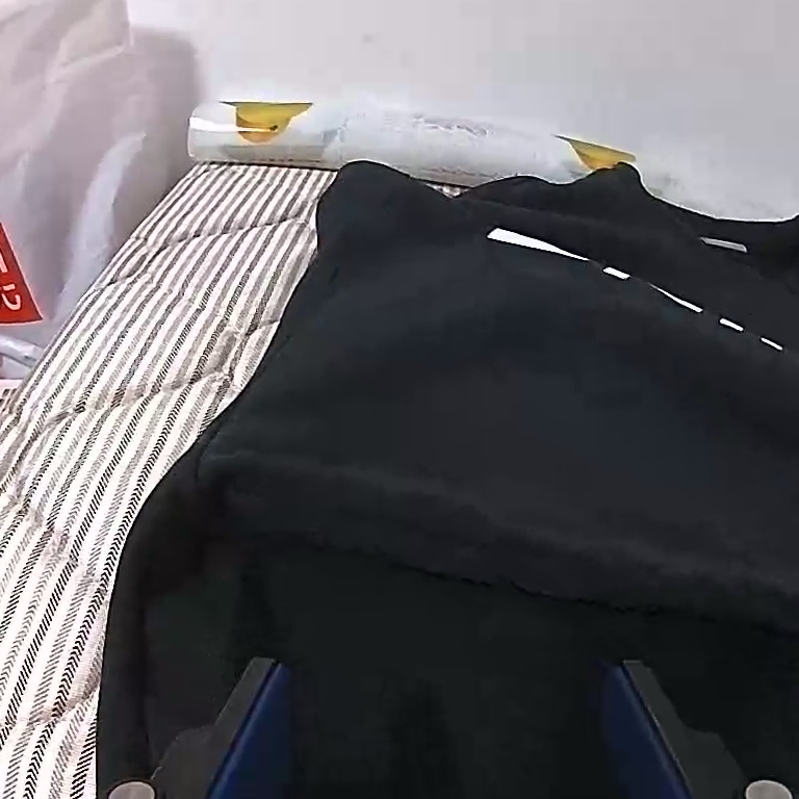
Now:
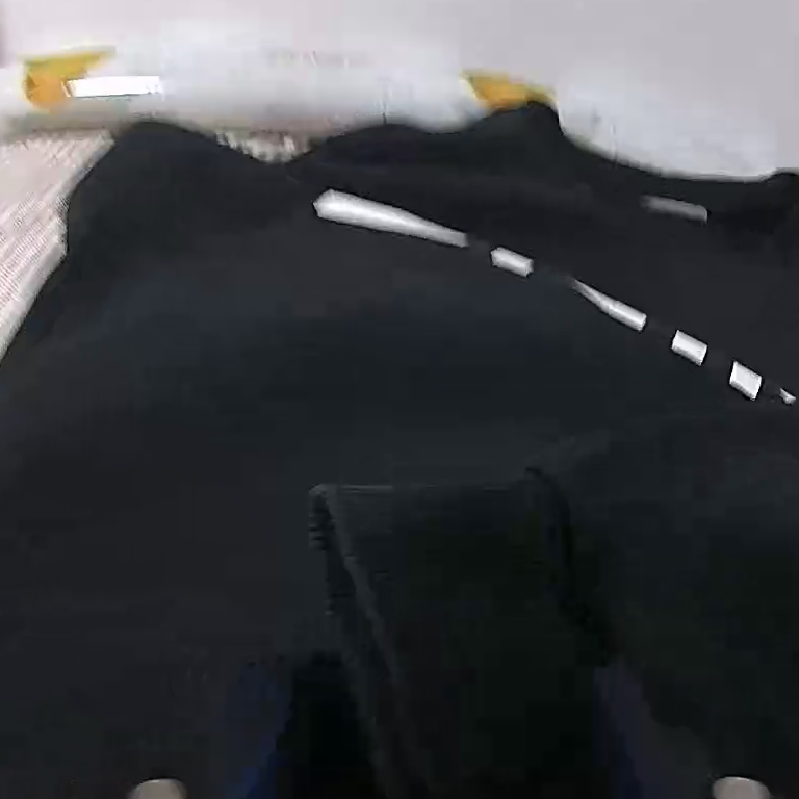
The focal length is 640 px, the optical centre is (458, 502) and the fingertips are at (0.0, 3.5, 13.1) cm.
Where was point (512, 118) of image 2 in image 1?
[608, 176]
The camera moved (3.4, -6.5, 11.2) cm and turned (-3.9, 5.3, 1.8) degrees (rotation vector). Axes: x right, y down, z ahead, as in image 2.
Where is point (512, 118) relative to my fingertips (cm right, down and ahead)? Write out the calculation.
Same point in image 1: (608, 176)
Lens distortion: too large to triangulate
Depth ≈ 25.3 cm
Right of the camera ≈ 2.4 cm
Down from the camera ≈ -17.5 cm
From the fingertips = (right, down, depth) − fingertips = (2.4, -17.5, 25.3) − (0.0, 3.5, 13.1) = (2.4, -21.0, 12.2) cm
Would closing now pinch that exact spot? no
